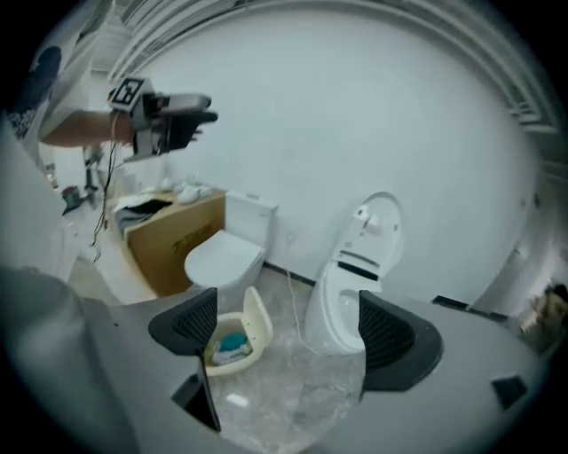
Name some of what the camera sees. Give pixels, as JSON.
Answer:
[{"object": "bin", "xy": [232, 342]}]

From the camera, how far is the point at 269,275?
1.181 metres

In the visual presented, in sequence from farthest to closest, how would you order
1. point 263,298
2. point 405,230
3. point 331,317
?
point 263,298 → point 405,230 → point 331,317

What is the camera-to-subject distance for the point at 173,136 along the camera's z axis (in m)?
0.187

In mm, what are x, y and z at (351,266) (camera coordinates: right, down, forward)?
(410, 249, 763)

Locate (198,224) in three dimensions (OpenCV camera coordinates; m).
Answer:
(-0.563, -0.011, 0.782)

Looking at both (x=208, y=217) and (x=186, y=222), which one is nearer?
(x=186, y=222)

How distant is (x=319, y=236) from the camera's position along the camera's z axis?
965mm

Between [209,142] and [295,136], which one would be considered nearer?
[295,136]

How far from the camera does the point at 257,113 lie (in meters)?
0.766

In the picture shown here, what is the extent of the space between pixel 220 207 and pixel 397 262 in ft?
4.126

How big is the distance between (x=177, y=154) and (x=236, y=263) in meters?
1.349

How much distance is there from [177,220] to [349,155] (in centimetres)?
106.8

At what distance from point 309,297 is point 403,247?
0.826 metres

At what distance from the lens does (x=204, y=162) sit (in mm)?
1028

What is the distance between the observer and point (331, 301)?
607mm

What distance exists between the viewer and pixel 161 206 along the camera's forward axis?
628mm

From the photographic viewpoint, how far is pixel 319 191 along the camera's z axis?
0.855m
